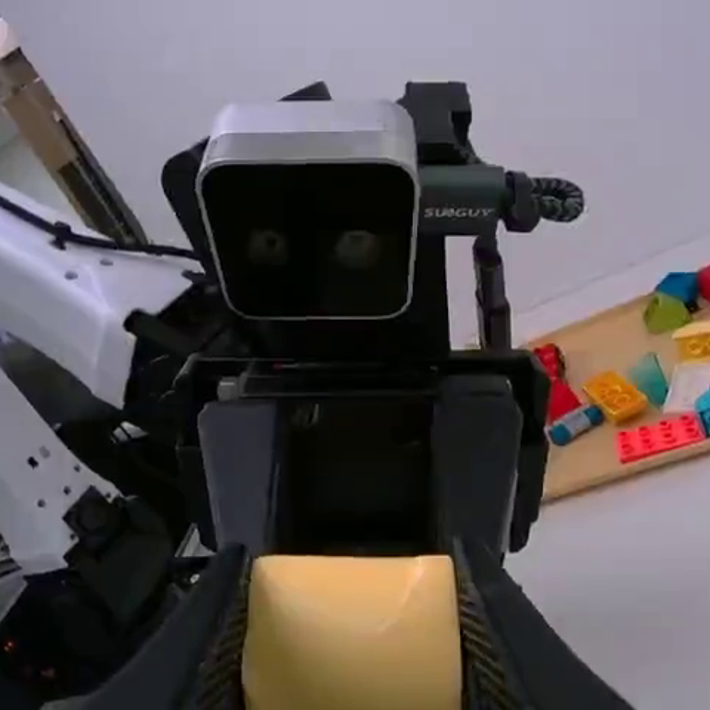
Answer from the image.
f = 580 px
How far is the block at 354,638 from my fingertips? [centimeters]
1.2 cm
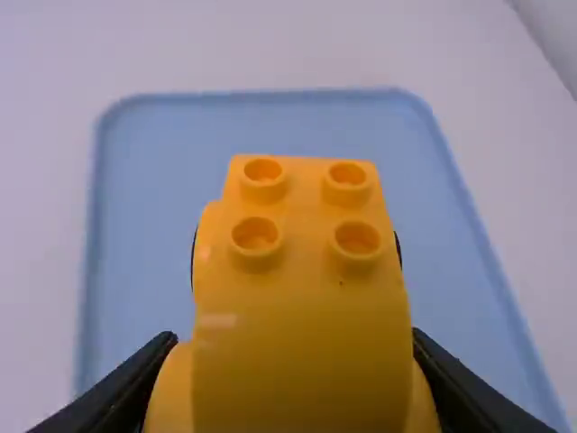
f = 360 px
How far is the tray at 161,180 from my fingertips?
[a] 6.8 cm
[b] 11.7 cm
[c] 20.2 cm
c
